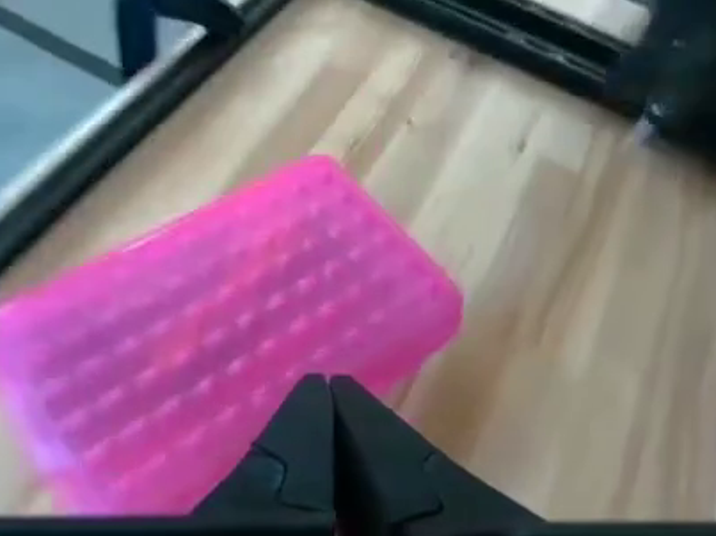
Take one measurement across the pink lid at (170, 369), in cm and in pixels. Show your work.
Real size: about 19.9 cm
Edge pixels: (23, 443), (419, 245)
Apparent size = sqrt((419 - 23)^2 + (443 - 245)^2) = 443 px
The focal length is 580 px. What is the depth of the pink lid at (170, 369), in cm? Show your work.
Distance = focal length * real size / apparent size = 580 * 19.9 / 443 = 26.1 cm
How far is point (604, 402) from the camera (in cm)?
33.3
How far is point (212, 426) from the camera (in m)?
0.22
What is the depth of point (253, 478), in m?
0.07
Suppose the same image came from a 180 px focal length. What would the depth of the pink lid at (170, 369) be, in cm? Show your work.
Distance = focal length * real size / apparent size = 180 * 19.9 / 443 = 8.1 cm
